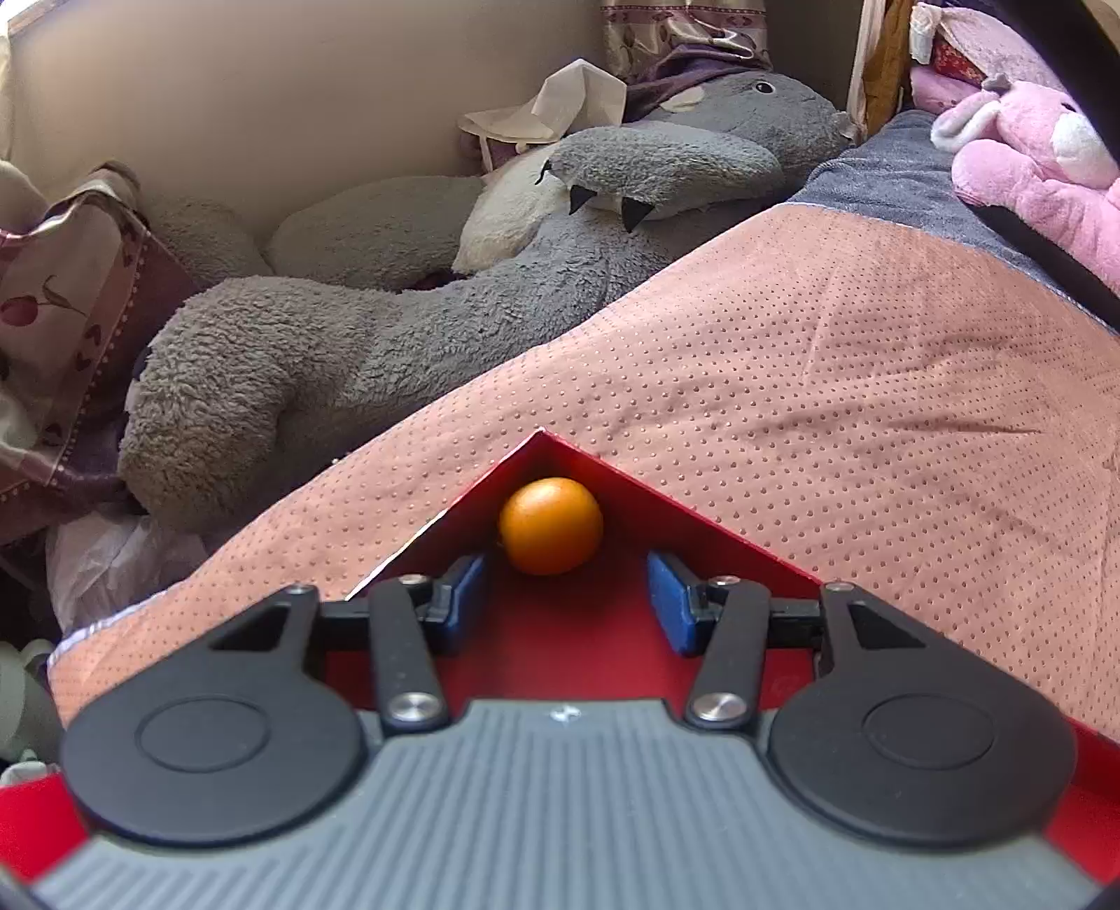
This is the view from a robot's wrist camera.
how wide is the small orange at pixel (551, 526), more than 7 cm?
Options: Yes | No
No
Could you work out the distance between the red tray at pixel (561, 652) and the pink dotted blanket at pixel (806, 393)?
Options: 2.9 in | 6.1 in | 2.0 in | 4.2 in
6.1 in
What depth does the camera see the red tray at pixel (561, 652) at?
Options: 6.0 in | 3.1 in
6.0 in
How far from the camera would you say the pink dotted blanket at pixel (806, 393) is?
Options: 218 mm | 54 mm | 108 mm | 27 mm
218 mm
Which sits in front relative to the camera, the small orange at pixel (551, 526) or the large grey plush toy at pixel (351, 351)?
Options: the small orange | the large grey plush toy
the small orange
